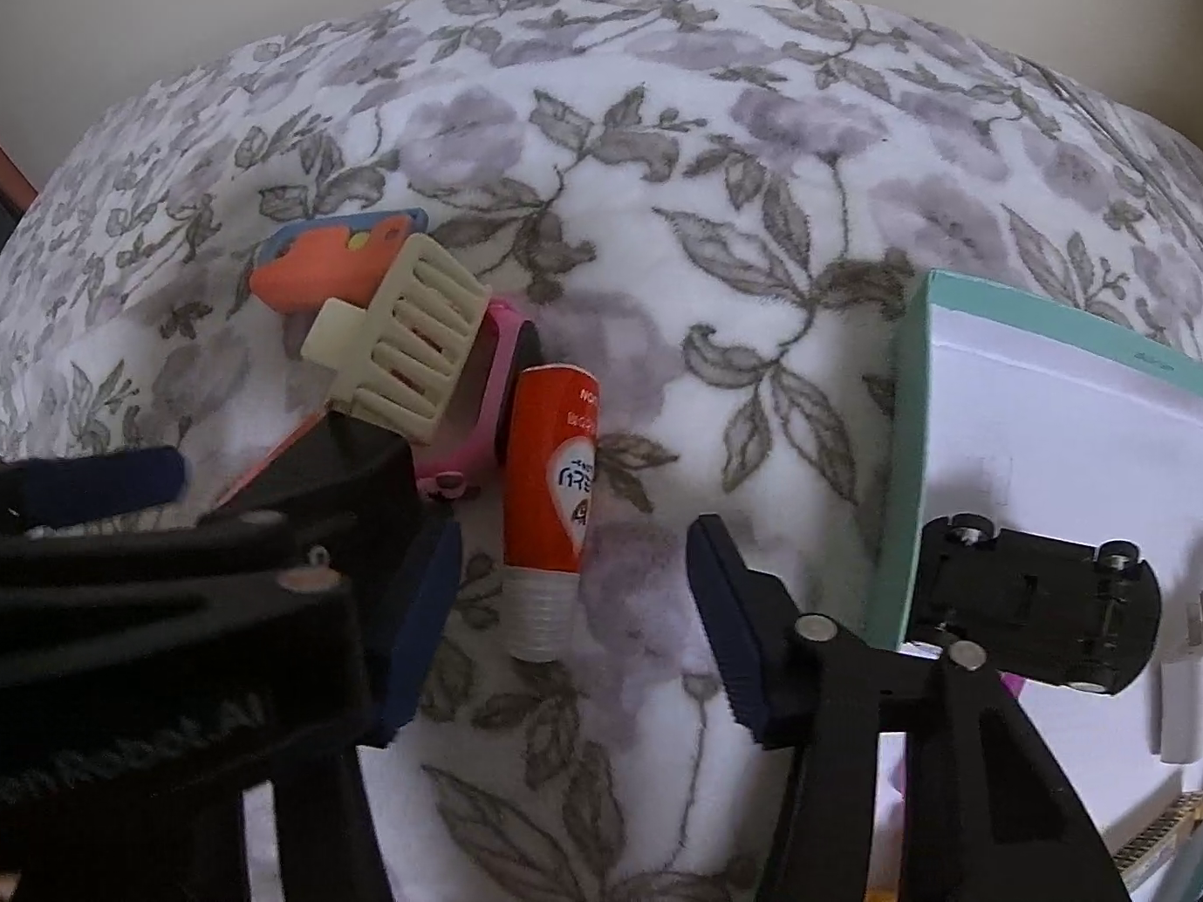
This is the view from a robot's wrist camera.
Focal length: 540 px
Q1. Across, is the orange glue stick bigger than 5 centimetres? True or false?
A1. False.

